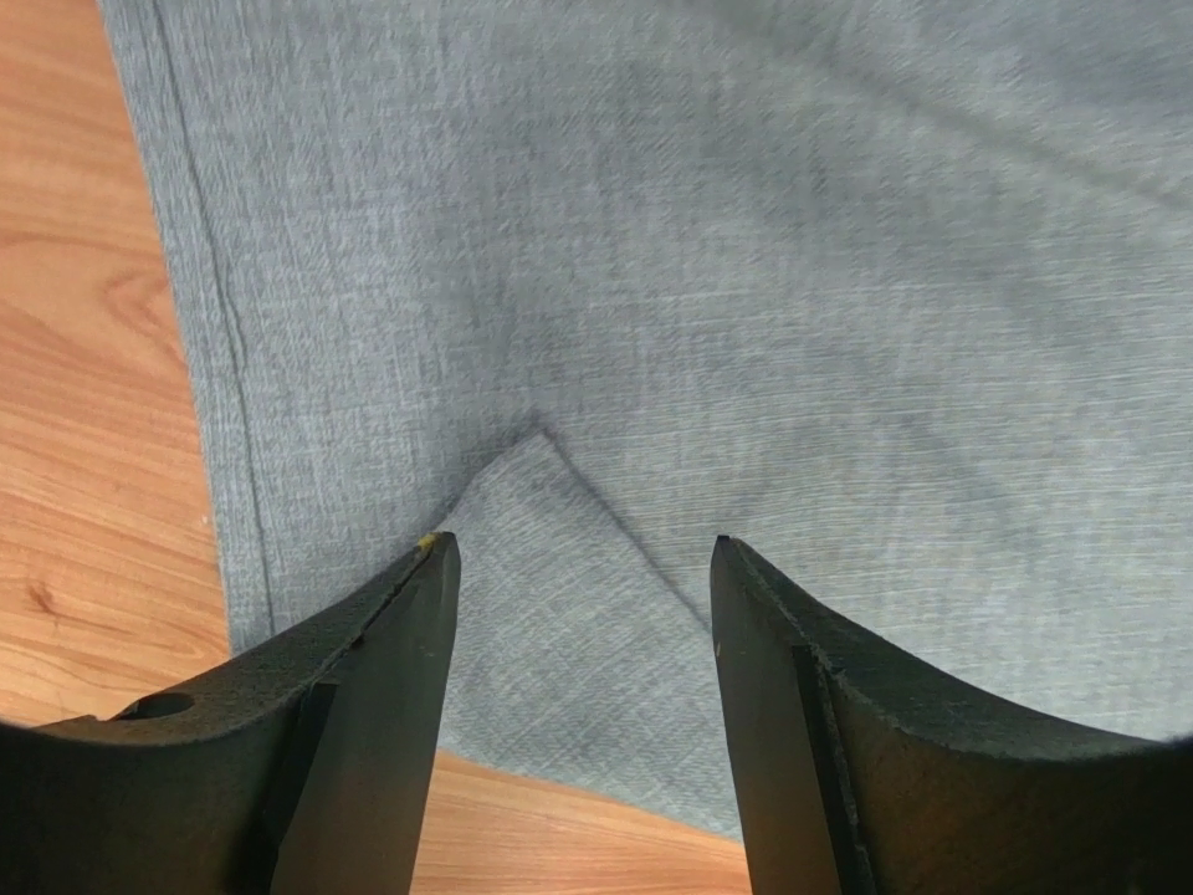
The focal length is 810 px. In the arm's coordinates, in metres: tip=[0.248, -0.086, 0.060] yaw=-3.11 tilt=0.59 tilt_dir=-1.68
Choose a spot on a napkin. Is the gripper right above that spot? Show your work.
Napkin: pixel (829, 281)
Where the gripper would land: (567, 475)
Error right in the picture ≈ 0.059 m
Error up in the picture ≈ 0.046 m
Picture right, in the arm's axes = (cos(yaw), sin(yaw)) = (cos(-3.11), sin(-3.11)) = (-1.000, -0.032)
Picture up, in the arm's axes = (-sin(yaw), cos(yaw)) = (0.032, -1.000)
Move = error right × picture right + error up × picture up = 0.059 × (-1.000, -0.032) + 0.046 × (0.032, -1.000) = (-0.058, -0.048) m
Target = tip + move = (0.248, -0.086) + (-0.058, -0.048) = (0.190, -0.134) m
Length of the move = √((-0.058)² + (-0.048)²) = 0.075 m
Lined up (within 0.02 m)? 0.075 ≥ 0.02, so no
